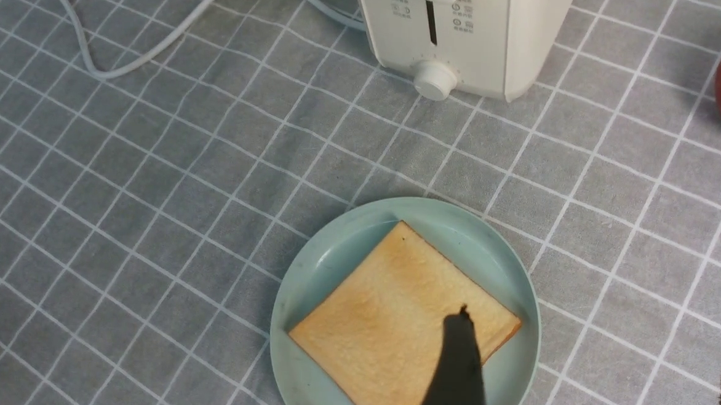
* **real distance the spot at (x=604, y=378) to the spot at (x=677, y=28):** 28.3 centimetres.
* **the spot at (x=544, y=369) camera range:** 36.8 centimetres.
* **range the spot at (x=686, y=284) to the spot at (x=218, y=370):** 33.9 centimetres.
